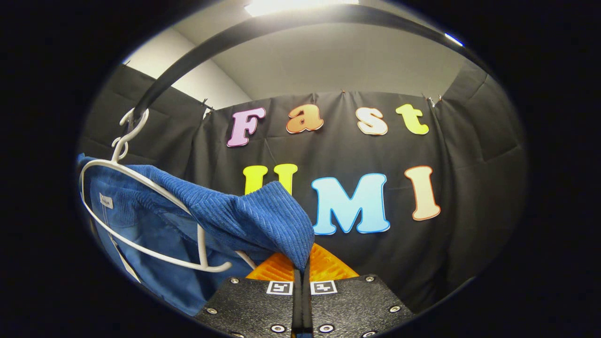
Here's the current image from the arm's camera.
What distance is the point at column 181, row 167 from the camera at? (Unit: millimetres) Approx. 925mm.
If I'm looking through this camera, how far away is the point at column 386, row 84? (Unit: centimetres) Approx. 183.3cm.
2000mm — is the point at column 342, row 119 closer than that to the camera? Yes.
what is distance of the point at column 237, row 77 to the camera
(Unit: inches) Approx. 77.8in.
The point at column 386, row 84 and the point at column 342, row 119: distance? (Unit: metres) Approx. 2.083m.
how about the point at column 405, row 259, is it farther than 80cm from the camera No.
